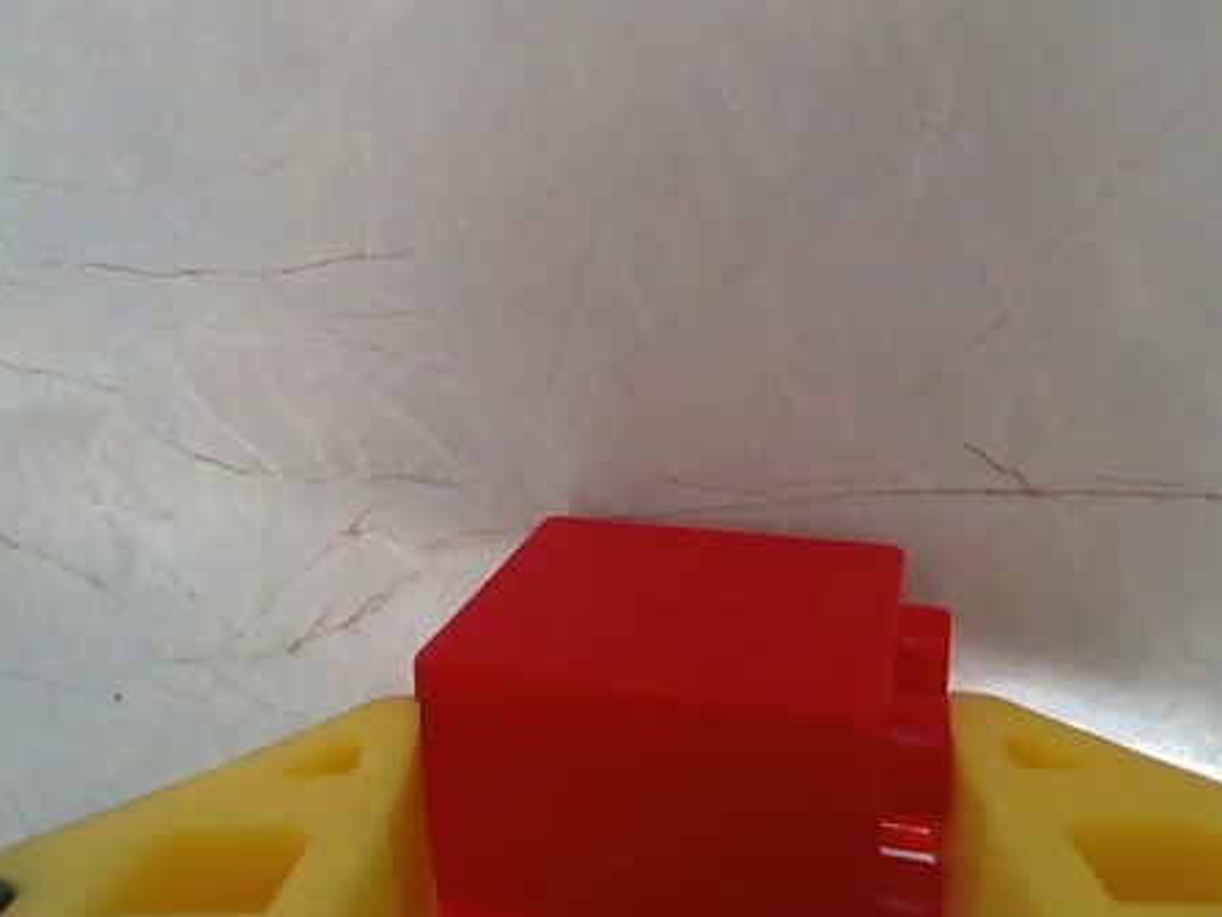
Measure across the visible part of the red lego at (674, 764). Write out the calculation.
True size ~ 3.9 cm
Edges: (424, 764), (948, 764)
Size in pixels = 948 - 424 = 524 px
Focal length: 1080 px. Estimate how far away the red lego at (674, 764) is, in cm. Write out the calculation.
Depth = focal length * true size / size in pixels = 1080 * 3.9 / 524 = 8.0 cm
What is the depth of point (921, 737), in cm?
8.2
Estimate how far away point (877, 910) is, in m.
0.081
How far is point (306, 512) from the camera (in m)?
0.129
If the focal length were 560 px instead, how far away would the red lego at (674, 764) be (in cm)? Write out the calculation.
Depth = focal length * true size / size in pixels = 560 * 3.9 / 524 = 4.2 cm
